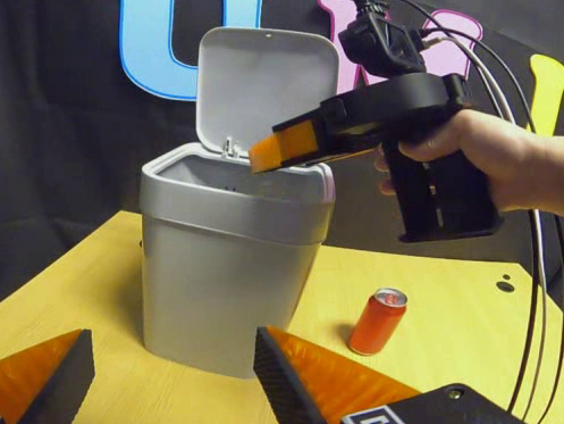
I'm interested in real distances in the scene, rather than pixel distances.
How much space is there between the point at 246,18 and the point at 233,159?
1.135 ft

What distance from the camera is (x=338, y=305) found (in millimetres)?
680

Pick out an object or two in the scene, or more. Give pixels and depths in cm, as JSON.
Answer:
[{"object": "lid-up bin", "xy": [230, 258], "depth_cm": 36.9}]

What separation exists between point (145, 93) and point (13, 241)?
610 millimetres

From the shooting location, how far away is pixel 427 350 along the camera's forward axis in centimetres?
57.0

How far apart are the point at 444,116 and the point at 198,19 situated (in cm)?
59.5

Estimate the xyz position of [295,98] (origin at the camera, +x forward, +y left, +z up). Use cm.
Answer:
(48.1, -2.5, 17.5)

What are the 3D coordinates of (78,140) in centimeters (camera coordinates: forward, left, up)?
(71.6, 45.7, 18.4)

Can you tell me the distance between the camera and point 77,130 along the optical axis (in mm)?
703

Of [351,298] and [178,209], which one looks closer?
[178,209]

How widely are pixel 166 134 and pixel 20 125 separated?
0.375 meters

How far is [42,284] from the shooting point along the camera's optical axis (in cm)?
52.4

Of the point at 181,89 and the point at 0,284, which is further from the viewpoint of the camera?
the point at 0,284

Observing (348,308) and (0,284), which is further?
(0,284)

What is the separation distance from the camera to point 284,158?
0.844 feet

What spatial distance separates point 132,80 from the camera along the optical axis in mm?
648

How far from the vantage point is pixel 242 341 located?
1.395ft

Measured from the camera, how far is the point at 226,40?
1.437 feet
